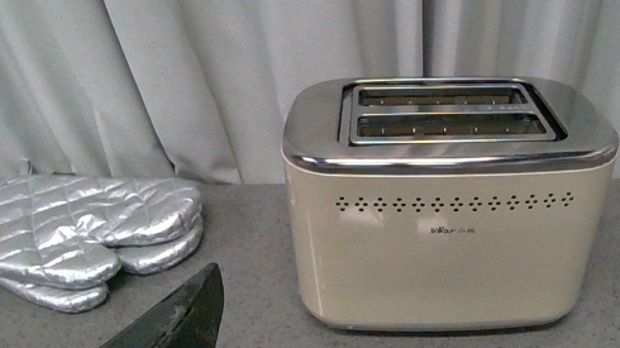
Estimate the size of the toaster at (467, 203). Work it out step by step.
Actual span ≈ 23.2 cm
Endpoints: (290, 203), (602, 203)
Span in the image = 602 - 290 = 312 px
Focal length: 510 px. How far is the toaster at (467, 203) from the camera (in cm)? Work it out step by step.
Distance from the camera = focal length · actual span / span in the image = 510 · 23.2 / 312 = 37.9 cm
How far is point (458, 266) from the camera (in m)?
0.385
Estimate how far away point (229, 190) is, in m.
0.629
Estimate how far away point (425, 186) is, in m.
0.343
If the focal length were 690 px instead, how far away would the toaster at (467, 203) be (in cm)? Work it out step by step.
Distance from the camera = focal length · actual span / span in the image = 690 · 23.2 / 312 = 51.3 cm
